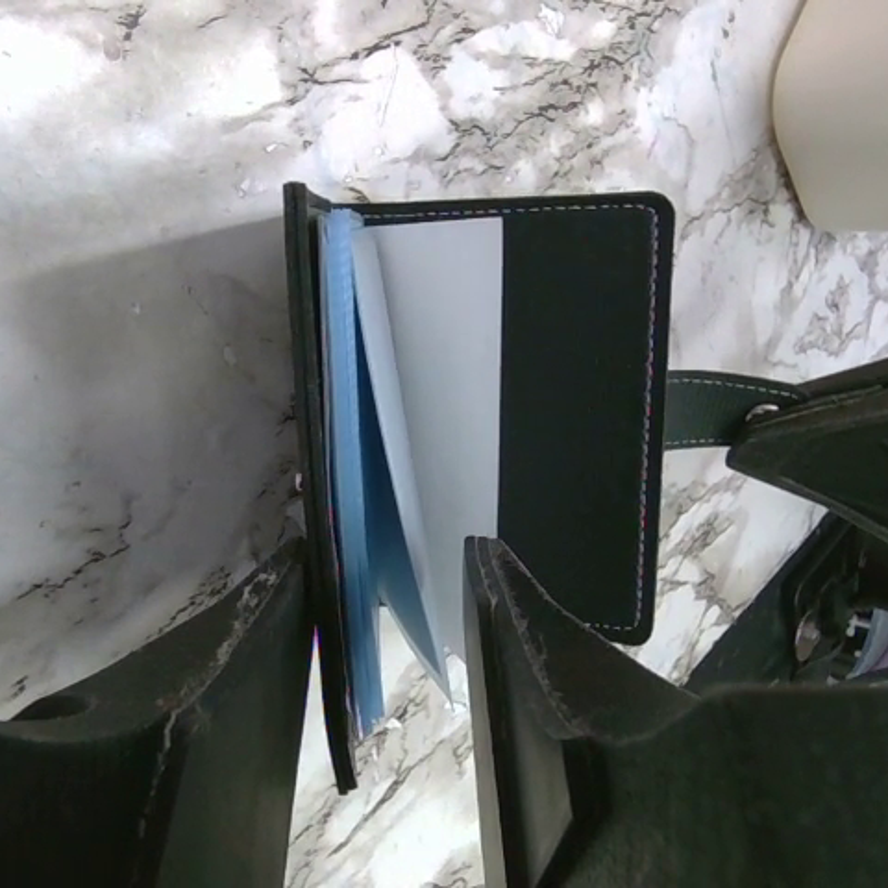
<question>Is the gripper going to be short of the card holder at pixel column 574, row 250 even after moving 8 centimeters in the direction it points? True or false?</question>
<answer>false</answer>
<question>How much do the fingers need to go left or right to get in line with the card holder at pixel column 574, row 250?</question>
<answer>right 3.6 centimeters</answer>
